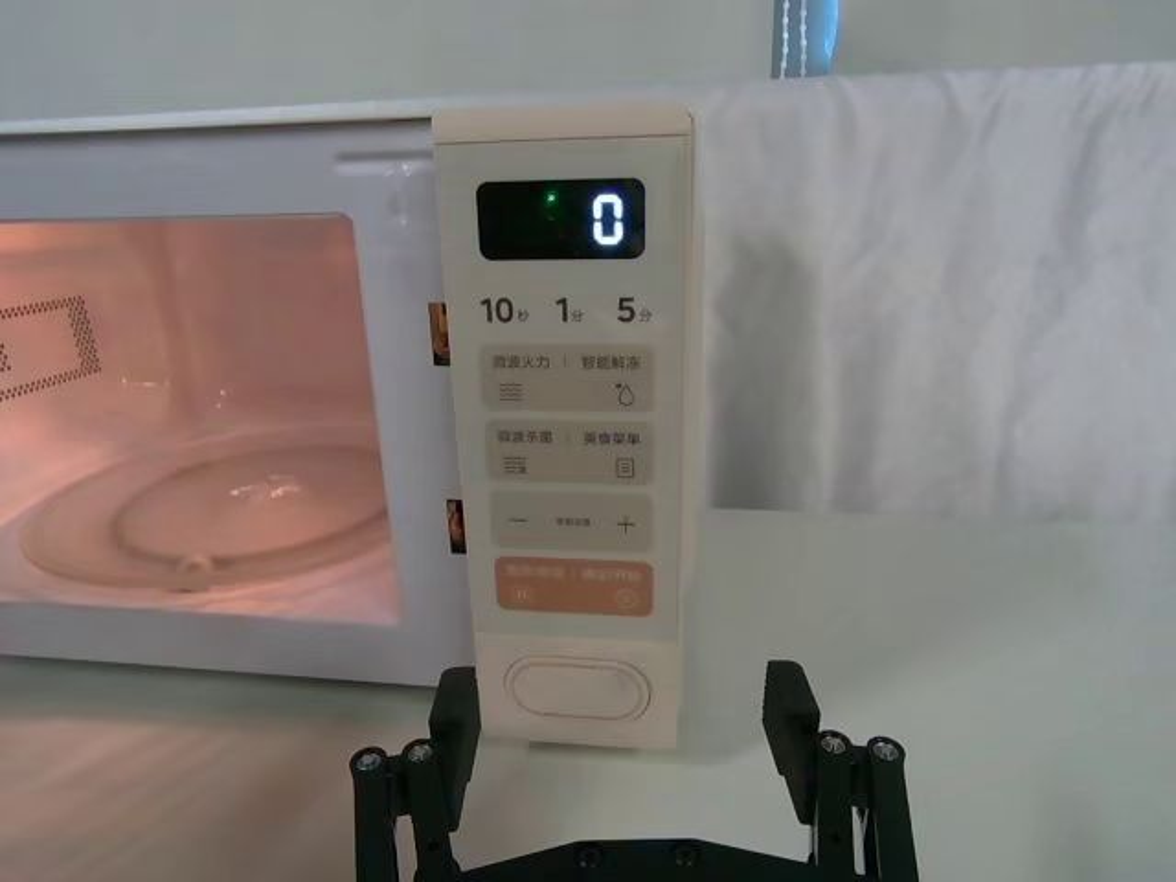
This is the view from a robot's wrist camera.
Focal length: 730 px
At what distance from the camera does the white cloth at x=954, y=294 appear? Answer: About 21.3 in.
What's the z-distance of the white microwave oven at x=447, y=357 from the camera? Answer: About 9.7 in.
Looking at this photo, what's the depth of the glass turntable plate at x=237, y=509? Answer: About 16.9 in.
